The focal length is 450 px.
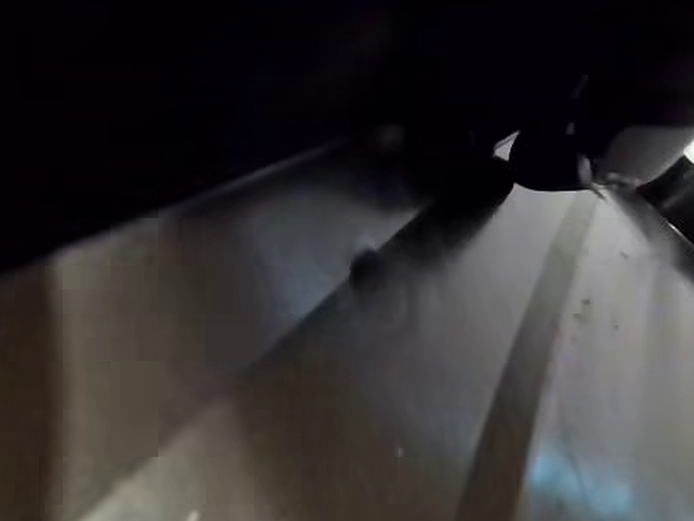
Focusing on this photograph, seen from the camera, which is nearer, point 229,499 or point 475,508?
point 229,499

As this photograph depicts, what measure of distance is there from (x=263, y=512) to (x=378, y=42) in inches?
5.10

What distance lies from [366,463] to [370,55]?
11.8cm

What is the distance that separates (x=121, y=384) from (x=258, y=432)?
0.030m

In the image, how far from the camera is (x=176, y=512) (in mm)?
88

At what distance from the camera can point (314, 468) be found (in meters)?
0.102

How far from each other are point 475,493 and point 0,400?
111 millimetres

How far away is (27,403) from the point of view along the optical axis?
0.086m

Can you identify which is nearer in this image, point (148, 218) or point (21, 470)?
point (21, 470)

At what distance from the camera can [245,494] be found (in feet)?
0.307

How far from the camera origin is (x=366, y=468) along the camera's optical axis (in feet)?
0.355

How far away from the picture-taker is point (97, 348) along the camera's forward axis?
96 mm

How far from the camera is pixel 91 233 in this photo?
0.352 ft

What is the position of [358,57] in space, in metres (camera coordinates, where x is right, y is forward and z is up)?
(0.004, 0.135, 0.062)

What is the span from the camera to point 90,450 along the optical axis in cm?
8.7

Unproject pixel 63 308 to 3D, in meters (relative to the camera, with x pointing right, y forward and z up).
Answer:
(-0.061, 0.098, -0.010)

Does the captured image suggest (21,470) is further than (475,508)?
No

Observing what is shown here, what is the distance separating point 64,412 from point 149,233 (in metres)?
0.044

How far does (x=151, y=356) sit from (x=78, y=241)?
32 mm

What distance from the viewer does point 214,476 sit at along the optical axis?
0.093 m

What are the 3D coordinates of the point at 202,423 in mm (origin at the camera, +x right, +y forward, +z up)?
(-31, 97, -34)
